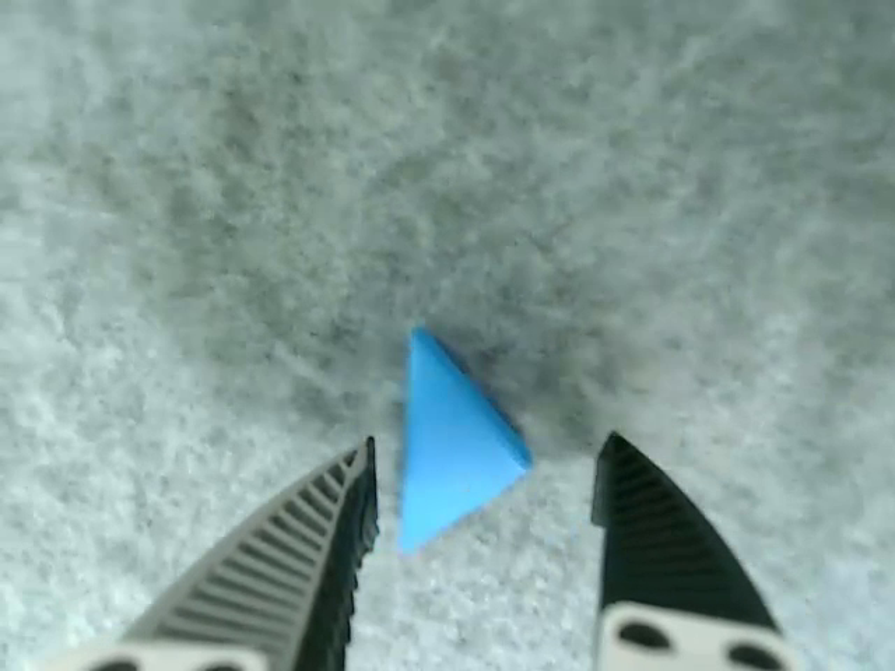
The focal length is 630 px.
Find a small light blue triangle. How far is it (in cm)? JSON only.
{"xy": [448, 441], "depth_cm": 12.3}
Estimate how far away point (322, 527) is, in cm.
9.4
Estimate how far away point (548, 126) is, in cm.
10.3
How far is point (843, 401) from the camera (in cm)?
12.4
